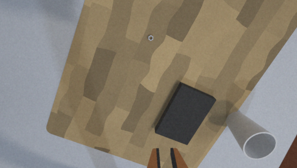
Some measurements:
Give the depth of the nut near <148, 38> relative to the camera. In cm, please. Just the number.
34.2

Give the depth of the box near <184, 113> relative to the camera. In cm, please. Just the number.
38.4

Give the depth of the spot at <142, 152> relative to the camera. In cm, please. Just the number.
44.3

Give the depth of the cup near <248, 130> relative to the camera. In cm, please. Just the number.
33.2

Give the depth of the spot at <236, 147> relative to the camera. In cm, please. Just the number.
44.7

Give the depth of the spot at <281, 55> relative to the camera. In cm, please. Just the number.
36.6

